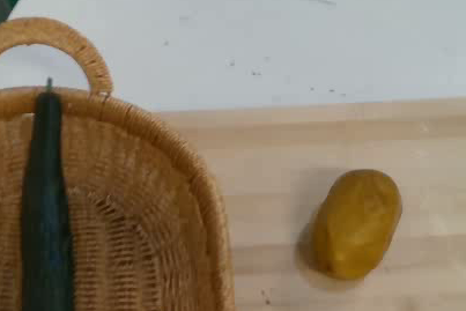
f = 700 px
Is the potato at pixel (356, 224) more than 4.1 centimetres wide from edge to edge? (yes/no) yes
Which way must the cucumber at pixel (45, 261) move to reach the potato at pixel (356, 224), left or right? right
